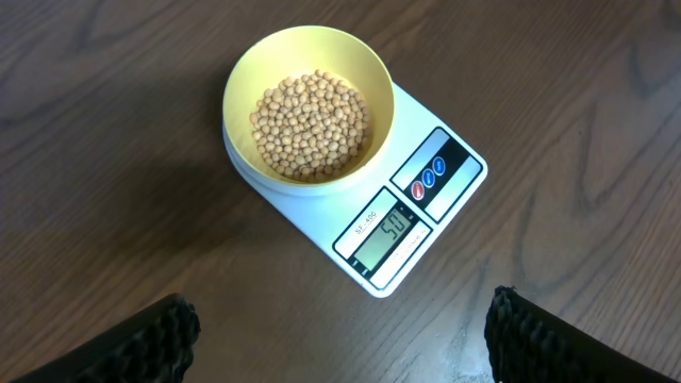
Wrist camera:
(1) how far r the fingers from the white scale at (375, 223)
(in cm)
Solution: 19.2 centimetres.
(2) left/right + up/down from the tool axis to the pale-yellow bowl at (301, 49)
(in cm)
Solution: 3.3 centimetres left, then 5.4 centimetres up.
(3) How far forward until the jaws are level with the pale-yellow bowl, in cm?
Solution: 22.1 centimetres.
